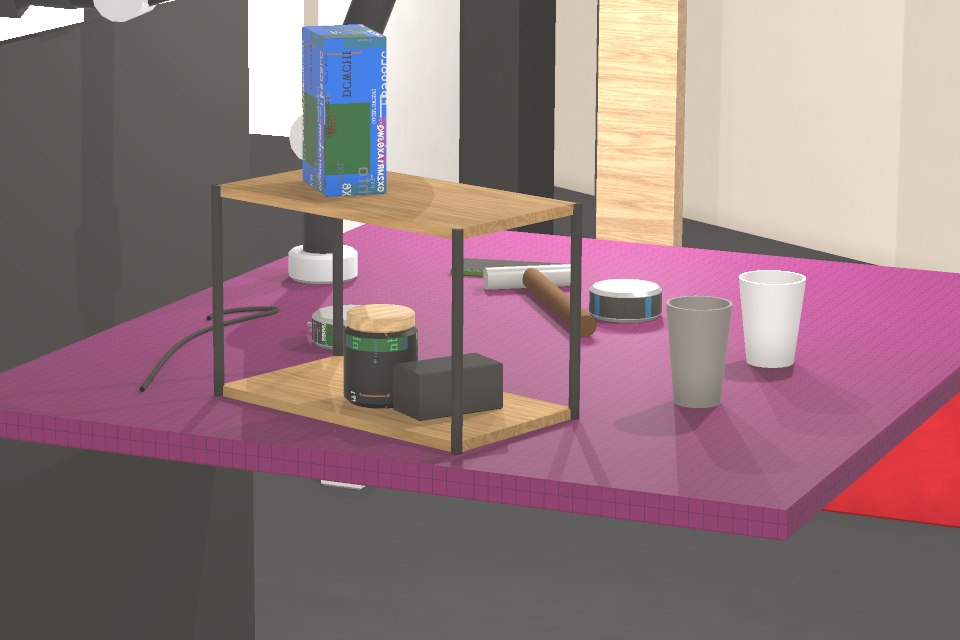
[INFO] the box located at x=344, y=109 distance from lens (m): 3.1
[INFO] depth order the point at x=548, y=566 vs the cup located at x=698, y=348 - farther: point at x=548, y=566
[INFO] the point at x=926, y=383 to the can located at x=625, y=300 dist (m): 0.4
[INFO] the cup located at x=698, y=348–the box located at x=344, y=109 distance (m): 0.4
